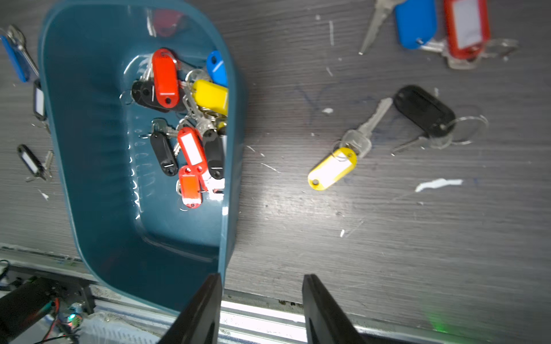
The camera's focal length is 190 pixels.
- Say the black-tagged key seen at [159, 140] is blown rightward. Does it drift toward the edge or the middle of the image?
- The middle
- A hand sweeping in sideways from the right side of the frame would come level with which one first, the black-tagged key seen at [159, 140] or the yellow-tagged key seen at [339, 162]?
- The yellow-tagged key
